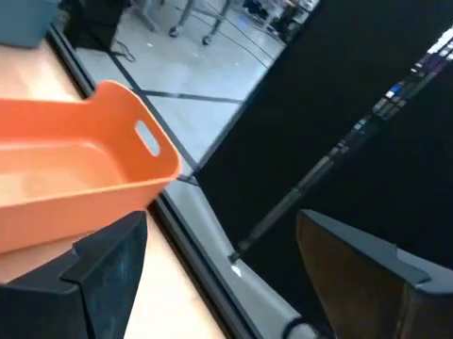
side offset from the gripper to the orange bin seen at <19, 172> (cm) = 17.3 to the left
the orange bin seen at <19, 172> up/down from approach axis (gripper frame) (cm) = 4.5 down
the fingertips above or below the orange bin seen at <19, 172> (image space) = below
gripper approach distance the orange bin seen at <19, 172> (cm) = 16.6
